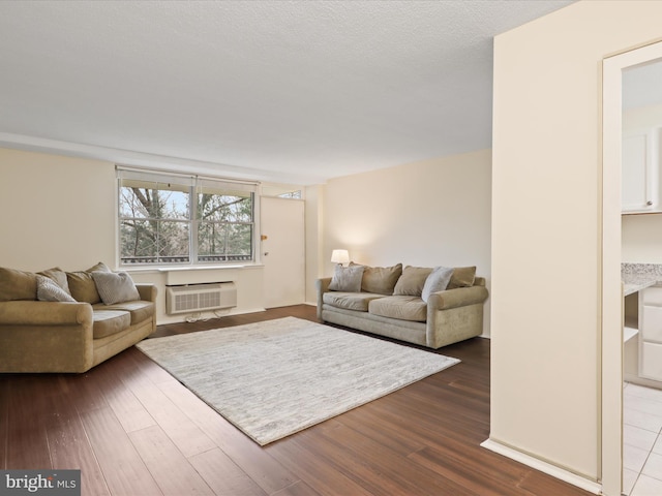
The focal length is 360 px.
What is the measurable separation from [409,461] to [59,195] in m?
5.03

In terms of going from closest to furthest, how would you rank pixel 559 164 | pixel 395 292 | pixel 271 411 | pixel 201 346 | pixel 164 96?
pixel 559 164, pixel 271 411, pixel 164 96, pixel 201 346, pixel 395 292

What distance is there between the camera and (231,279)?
19.6 feet

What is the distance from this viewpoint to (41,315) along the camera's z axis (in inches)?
124

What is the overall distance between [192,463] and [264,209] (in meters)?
5.08

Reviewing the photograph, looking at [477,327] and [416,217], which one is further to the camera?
[416,217]

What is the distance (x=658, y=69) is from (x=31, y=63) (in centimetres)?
417

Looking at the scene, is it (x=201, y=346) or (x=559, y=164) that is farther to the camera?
(x=201, y=346)

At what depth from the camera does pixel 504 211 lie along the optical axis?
2.05 metres

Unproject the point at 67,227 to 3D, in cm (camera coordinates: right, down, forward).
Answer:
(-339, -26, 462)

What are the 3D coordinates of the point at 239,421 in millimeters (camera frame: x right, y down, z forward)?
(-600, 1135, 2354)

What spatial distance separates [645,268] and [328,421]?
2.87m

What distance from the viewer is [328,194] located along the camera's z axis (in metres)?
6.87

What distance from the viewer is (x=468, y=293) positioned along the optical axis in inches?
168

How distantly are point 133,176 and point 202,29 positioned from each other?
3.85 metres

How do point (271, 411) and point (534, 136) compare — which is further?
point (271, 411)

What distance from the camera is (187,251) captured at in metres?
5.82

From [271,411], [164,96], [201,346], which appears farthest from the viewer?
[201,346]

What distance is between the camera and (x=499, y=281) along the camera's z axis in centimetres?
208

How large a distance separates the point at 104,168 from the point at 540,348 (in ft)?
17.8

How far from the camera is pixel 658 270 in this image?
115 inches

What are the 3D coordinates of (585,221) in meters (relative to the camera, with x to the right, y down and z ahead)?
(1.25, -0.13, 1.76)

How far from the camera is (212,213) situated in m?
6.05
